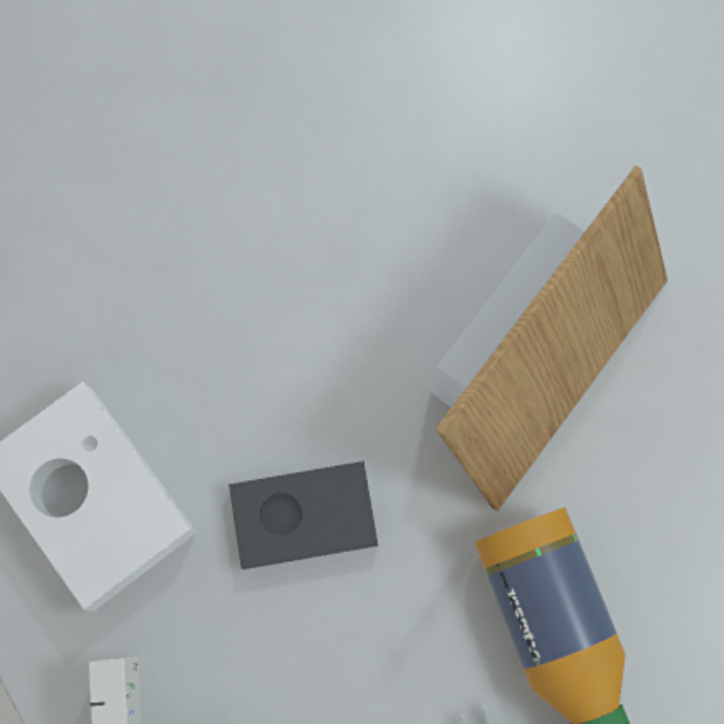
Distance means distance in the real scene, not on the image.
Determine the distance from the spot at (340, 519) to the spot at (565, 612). approximately 5.3 in
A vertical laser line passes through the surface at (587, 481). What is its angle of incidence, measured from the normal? approximately 0 deg
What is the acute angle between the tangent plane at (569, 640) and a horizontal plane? approximately 4 deg
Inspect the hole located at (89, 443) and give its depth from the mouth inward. approximately 0.2 in
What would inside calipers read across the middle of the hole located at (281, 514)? approximately 0.9 in
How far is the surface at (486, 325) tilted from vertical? approximately 90 deg
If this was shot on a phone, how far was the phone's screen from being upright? approximately 78 deg
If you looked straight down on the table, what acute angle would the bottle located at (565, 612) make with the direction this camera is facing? approximately 18 deg
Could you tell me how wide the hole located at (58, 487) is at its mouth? approximately 1.3 in
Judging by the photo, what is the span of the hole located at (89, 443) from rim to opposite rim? approximately 0.3 in
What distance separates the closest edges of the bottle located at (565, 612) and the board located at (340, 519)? approximately 2.1 in
